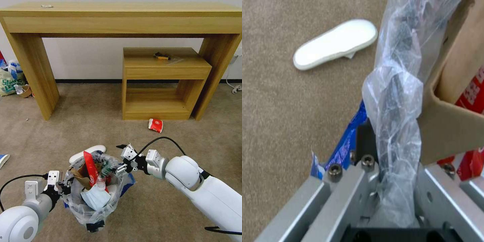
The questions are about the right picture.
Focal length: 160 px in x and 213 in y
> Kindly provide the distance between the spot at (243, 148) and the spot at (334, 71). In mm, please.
around 265mm
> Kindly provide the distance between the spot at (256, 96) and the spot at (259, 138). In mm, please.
around 87mm
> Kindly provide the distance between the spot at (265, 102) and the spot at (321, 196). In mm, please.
around 402mm
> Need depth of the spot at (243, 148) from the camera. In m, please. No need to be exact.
around 0.37m
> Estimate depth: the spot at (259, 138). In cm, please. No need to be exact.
around 38cm
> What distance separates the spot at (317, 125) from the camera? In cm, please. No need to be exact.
around 41cm
